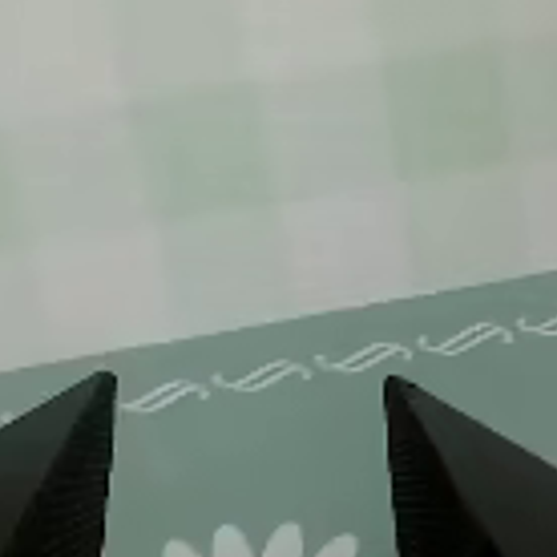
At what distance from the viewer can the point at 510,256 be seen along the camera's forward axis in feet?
1.073

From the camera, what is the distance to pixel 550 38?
0.309m

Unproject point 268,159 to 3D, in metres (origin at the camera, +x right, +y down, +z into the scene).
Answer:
(-0.003, -0.038, 0.307)

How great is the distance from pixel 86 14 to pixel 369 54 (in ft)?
0.287

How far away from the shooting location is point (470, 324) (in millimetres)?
332

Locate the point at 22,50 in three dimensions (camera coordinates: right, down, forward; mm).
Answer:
(-77, -68, 288)

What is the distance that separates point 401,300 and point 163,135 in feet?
0.316

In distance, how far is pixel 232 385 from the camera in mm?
326

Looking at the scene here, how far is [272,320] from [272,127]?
64 millimetres

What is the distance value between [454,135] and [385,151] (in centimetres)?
2.3

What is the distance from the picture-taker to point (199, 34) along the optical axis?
0.964 feet

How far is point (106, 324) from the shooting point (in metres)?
0.314

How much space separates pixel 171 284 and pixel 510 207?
0.377 ft

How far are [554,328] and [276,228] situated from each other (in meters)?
0.104

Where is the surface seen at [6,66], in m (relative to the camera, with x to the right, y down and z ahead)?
(-0.082, -0.064, 0.288)

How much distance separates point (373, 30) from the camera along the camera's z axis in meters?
0.301

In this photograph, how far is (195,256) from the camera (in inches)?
12.30

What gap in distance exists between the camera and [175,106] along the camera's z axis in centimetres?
29.9
